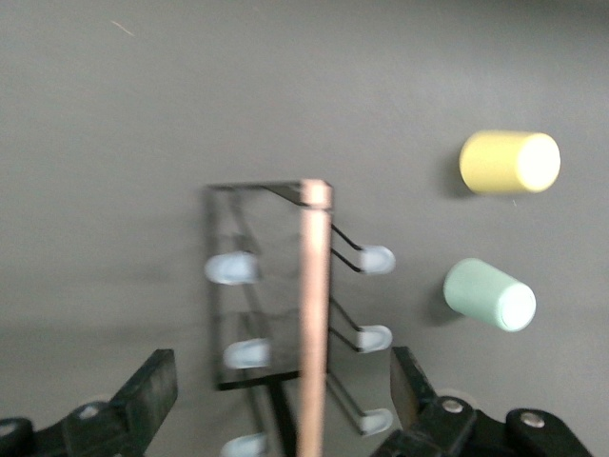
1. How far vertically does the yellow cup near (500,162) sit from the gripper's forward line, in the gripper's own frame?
Jog 4.7 inches up.
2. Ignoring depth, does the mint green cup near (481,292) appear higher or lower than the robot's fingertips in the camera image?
The mint green cup near (481,292) is higher in the camera image.
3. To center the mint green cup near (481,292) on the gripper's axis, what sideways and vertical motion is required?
You'd move 8.5 inches right and 1.3 inches down.
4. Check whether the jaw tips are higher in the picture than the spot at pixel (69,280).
No.
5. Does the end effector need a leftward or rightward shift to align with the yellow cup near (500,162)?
Going by the photo, right.
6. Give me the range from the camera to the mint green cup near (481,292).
I'd estimate 17.2 inches.
